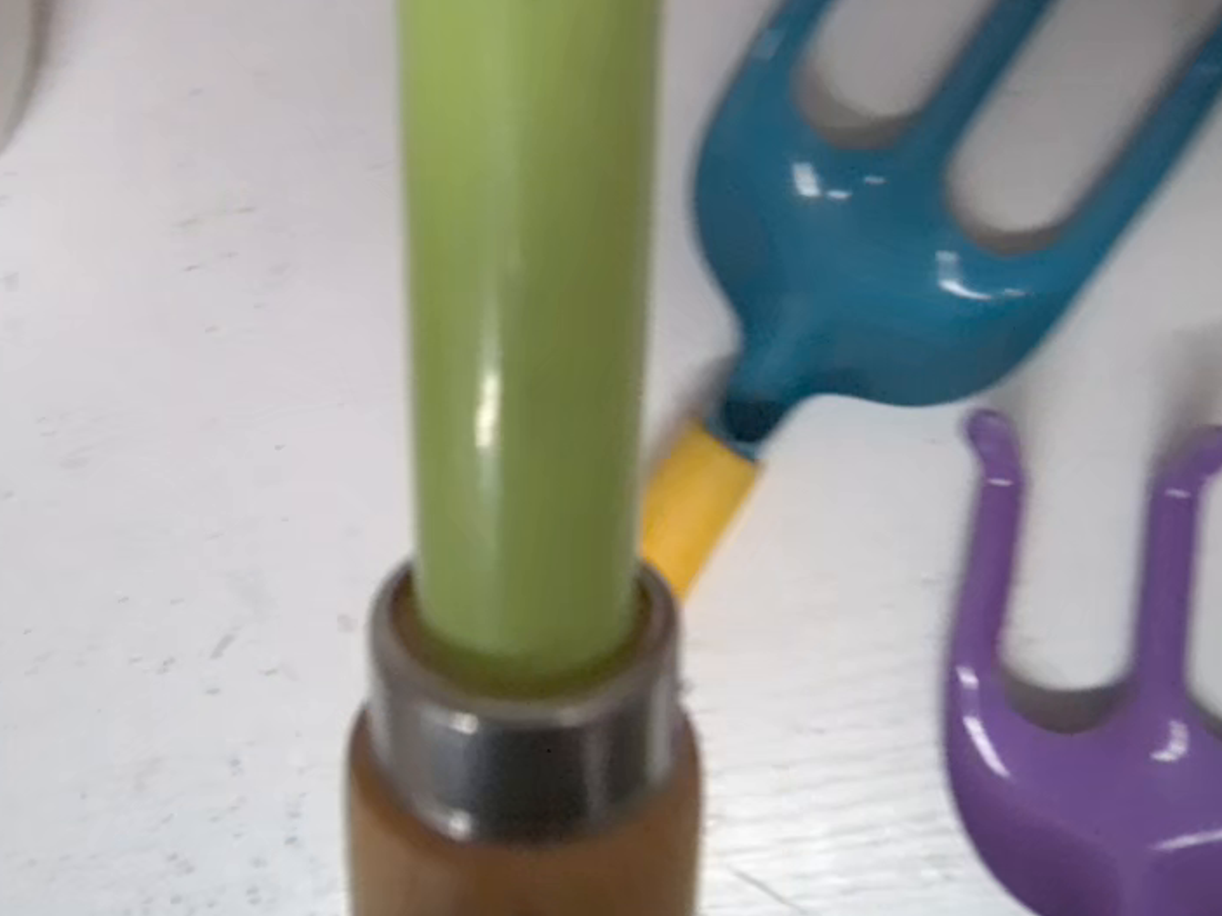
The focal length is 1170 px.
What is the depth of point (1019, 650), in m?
0.219
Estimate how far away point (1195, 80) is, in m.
0.197
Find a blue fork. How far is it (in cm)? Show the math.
Location: (880, 306)
Edges: (722, 97), (1057, 318)
Apparent span = √((1057 - 722)² + (318 - 97)²) = 401 px
True span ≈ 7.0 cm
Depth = focal length · true span / apparent span = 1170 · 7.0 / 401 = 20.4 cm
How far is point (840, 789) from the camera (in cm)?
23.2
